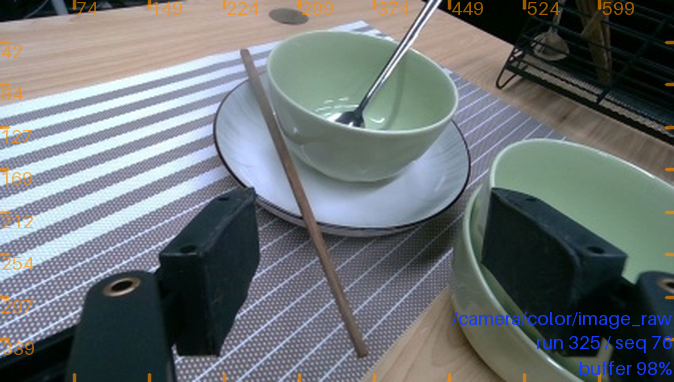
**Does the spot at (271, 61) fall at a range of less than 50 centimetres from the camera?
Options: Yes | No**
Yes

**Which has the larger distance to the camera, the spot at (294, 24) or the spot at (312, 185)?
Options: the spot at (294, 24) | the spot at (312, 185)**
the spot at (294, 24)

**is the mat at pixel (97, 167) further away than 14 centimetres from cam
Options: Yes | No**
Yes

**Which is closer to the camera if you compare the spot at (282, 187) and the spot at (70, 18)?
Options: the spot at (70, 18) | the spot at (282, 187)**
the spot at (282, 187)

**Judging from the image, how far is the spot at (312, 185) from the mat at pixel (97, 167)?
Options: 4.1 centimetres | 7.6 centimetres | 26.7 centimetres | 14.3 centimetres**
14.3 centimetres

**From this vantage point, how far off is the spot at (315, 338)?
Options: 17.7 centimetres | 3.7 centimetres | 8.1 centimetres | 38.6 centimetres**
17.7 centimetres

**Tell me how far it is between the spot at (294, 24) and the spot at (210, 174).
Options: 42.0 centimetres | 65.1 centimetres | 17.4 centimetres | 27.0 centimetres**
27.0 centimetres

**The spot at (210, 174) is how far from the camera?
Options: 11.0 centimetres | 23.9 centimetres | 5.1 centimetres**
23.9 centimetres

